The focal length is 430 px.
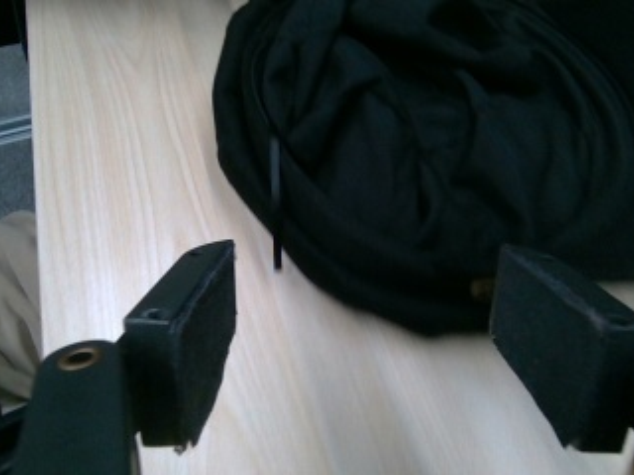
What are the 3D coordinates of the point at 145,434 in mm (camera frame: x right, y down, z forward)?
(-29, 33, 72)

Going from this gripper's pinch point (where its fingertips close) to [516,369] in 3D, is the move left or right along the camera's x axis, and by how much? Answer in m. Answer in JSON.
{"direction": "right", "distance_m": 0.032}

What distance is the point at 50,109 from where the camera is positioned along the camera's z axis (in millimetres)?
268

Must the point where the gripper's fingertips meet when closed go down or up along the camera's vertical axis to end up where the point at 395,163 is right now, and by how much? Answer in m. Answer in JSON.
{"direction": "up", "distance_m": 0.040}

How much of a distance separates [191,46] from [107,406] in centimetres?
28.8

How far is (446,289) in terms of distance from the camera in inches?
6.86

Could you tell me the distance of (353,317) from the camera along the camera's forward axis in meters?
0.200

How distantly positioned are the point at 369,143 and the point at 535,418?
138mm

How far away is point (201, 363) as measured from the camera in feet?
0.254

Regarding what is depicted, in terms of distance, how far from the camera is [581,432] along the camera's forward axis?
0.071 m

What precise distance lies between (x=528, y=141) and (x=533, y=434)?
139 mm

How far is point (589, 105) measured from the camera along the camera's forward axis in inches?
9.58

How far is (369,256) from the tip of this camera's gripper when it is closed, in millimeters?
61

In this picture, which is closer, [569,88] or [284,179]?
[284,179]

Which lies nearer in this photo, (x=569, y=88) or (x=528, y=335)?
(x=528, y=335)

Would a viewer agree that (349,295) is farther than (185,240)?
No

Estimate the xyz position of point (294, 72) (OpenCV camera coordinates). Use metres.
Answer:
(-0.011, -0.082, 0.212)

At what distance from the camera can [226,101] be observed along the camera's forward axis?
0.703 feet

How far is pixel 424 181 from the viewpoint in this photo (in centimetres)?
19.5

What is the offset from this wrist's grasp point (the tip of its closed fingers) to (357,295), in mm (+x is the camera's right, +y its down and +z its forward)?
(7, 19, 73)

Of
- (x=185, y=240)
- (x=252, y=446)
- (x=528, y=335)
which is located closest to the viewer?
(x=528, y=335)

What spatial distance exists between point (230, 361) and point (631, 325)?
158 mm

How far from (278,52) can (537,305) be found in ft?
0.578

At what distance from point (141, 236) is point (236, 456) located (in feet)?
0.383

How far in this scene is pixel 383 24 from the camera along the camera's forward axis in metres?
0.213

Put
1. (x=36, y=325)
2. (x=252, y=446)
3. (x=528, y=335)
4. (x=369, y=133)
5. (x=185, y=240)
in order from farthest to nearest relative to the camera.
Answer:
(x=36, y=325) → (x=185, y=240) → (x=369, y=133) → (x=252, y=446) → (x=528, y=335)

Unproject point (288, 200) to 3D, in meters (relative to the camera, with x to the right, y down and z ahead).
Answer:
(-0.013, -0.016, 0.190)
